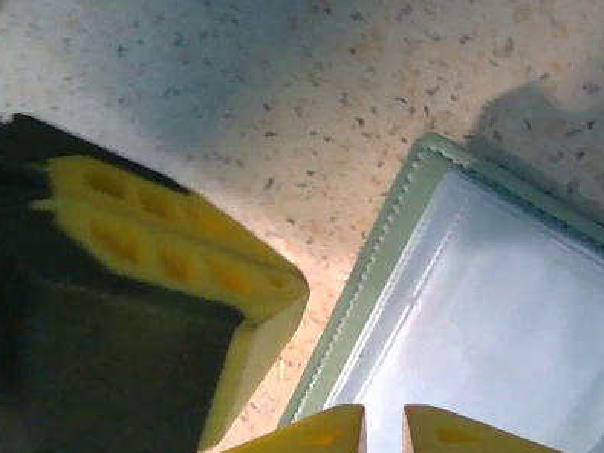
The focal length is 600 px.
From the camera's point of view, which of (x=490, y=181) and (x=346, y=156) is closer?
(x=490, y=181)

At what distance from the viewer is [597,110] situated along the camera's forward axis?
4.77 inches

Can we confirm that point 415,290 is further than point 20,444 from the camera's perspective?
Yes

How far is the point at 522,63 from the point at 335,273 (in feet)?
0.25

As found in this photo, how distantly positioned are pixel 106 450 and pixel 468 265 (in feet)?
0.27

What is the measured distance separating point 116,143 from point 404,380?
128 mm

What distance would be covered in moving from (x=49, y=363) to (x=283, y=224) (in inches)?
3.57

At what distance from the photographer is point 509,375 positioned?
134 mm

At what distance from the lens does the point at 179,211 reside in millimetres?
132

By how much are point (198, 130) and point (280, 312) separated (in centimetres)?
8.8

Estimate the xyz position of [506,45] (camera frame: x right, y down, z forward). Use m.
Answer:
(0.046, -0.041, 0.130)

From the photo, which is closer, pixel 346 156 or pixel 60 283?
pixel 60 283

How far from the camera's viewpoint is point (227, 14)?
17.6 cm

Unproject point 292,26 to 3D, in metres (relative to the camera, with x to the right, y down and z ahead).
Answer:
(-0.002, -0.054, 0.163)

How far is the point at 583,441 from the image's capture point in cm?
12.7

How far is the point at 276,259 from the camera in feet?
0.46

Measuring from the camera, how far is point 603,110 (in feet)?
0.40

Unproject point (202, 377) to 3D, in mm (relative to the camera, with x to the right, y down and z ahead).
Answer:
(-17, 27, 110)

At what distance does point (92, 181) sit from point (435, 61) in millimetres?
81

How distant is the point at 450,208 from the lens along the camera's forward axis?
0.445 ft

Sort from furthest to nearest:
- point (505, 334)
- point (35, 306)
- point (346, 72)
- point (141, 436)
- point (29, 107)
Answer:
point (29, 107) > point (346, 72) > point (505, 334) > point (141, 436) > point (35, 306)

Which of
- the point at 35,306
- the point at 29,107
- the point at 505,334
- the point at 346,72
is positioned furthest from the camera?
the point at 29,107

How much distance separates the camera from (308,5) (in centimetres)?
15.9
